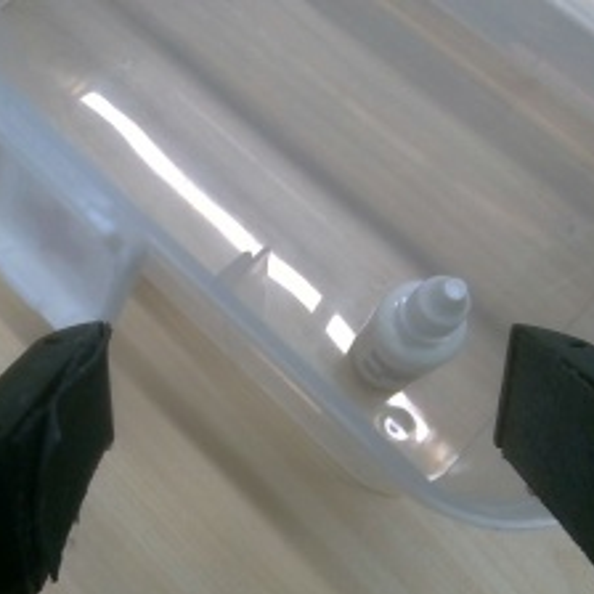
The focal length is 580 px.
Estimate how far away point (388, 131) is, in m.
0.271
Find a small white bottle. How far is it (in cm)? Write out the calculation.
Position in the image: (415, 332)
Endpoints: (390, 292), (435, 367)
Size in the image = √((435 - 390)² + (367 - 292)²) = 87 px
True size ≈ 2.8 cm
Depth = focal length × true size / size in the image = 580 × 2.8 / 87 = 18.7 cm
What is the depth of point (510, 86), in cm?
27.7
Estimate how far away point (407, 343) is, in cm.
18.5
